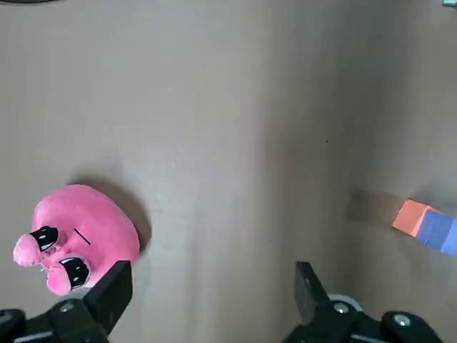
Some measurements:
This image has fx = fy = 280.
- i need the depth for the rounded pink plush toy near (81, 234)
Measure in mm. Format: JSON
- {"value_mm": 436}
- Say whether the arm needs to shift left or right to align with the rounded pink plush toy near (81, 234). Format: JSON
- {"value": "left"}
